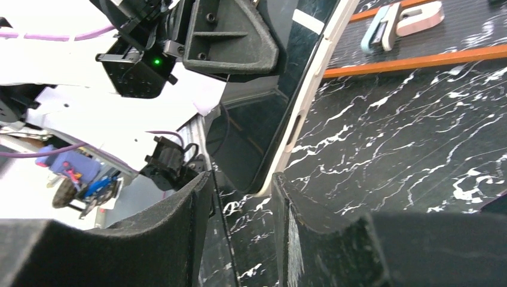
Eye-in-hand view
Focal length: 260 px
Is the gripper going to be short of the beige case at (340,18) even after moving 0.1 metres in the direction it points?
nope
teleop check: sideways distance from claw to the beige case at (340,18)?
right 5 centimetres
